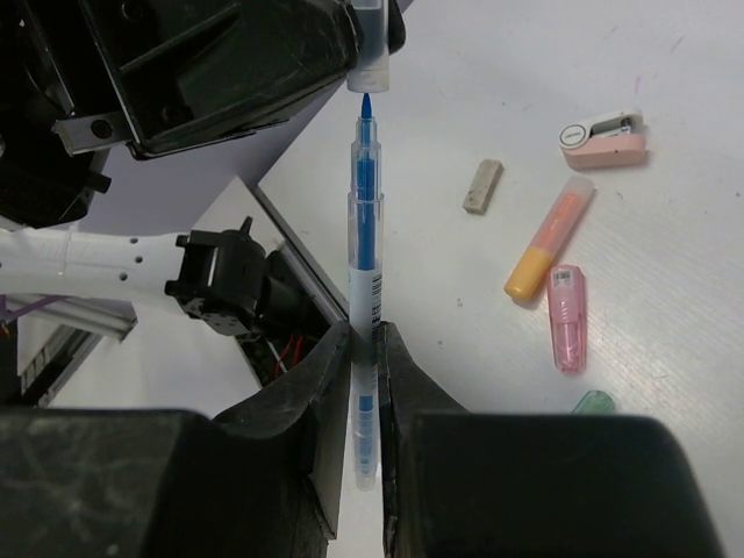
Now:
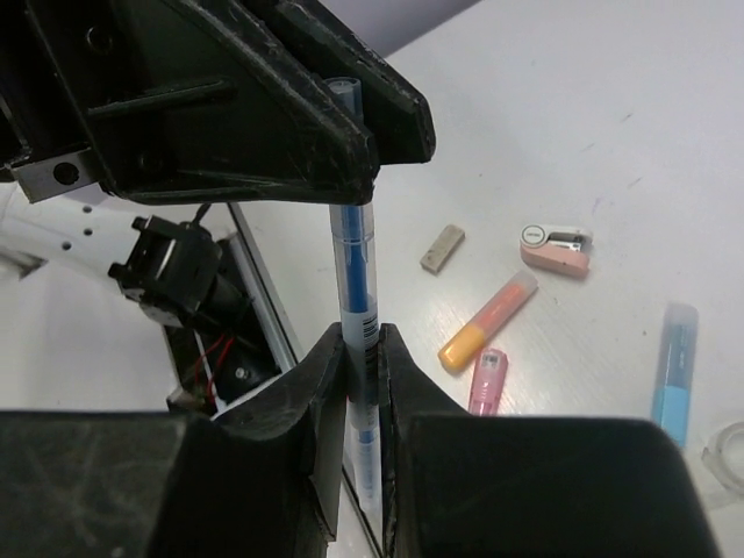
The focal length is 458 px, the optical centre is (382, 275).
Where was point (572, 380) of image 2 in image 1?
[664, 272]
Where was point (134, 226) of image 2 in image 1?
[177, 244]
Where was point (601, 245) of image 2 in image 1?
[655, 122]
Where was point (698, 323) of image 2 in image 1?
out of view
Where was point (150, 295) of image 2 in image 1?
[208, 304]
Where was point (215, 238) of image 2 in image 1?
[267, 250]
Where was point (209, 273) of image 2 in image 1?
[258, 271]
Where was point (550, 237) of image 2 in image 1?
[593, 131]
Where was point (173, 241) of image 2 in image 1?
[217, 248]
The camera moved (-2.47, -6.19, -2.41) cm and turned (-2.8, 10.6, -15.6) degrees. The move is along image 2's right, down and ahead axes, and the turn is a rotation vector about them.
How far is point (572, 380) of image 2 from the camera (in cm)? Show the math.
Match in image 1: (664, 272)
Lens distortion: small
Without the rotation = (664, 272) rotated by (2.8, -10.6, 15.6) degrees = (553, 309)
Parallax in y = 309 - 380 = -71 px
Pixels from centre = 309 - 275 = 34 px
Depth = (focal length × move down - pixels from centre × move ahead) / parallax = (458 × (-6.19) - 34 × (-2.41)) / (-71) = (-2835.02 - (-81.94)) / (-71) = -2753.08 / (-71) = 38.8 cm
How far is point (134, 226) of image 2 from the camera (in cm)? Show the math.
Match in image 1: (177, 244)
Lens distortion: small
Without the rotation = (177, 244) rotated by (2.8, -10.6, 15.6) degrees = (85, 144)
Parallax in y = 144 - 226 = -82 px
Pixels from centre = 144 - 275 = -131 px
Depth = (focal length × move down - pixels from centre × move ahead) / parallax = (458 × (-6.19) - (-131) × (-2.41)) / (-82) = (-2835.02 - 315.71) / (-82) = -3150.73 / (-82) = 38.4 cm
